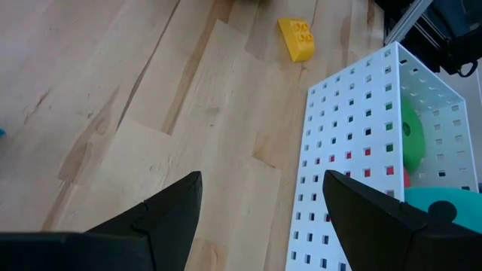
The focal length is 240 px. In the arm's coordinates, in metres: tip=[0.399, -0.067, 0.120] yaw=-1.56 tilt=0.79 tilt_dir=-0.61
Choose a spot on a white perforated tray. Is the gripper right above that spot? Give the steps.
White perforated tray: pixel (354, 143)
Where the gripper would land: (180, 192)
Error right in the image ~ 0.144 m
Error up in the image ~ 0.047 m
Image right, in the arm's axes = (cos(yaw), sin(yaw)) = (cos(-1.56), sin(-1.56)) = (0.011, -1.000)
Image up, in the arm's axes = (-sin(yaw), cos(yaw)) = (1.000, 0.011)
Move = error right * image right + error up * image up = 0.144 * (0.011, -1.000) + 0.047 * (1.000, 0.011) = (0.049, -0.143) m
Goal = tip + move = (0.399, -0.067) + (0.049, -0.143) = (0.448, -0.210) m
Length of the move = sqrt(0.049**2 + (-0.143)**2) = 0.151 m
Lined up (within 0.02 m)? 0.151 >= 0.02, so no
